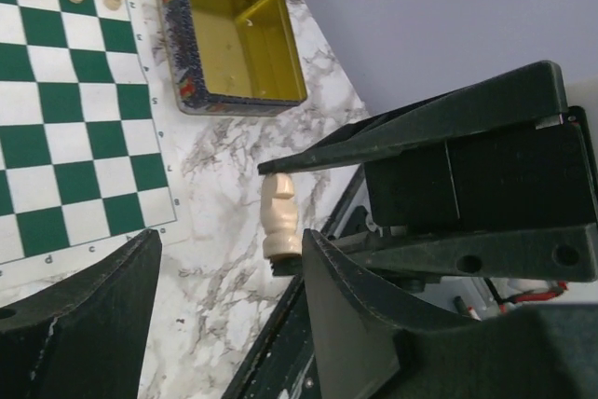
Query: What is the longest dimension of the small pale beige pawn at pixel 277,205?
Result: approximately 1.4 inches
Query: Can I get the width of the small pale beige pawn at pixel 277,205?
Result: approximately 0.6 inches
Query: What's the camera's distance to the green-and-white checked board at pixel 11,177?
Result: approximately 12.9 inches
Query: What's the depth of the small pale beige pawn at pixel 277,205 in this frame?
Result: approximately 6.8 inches
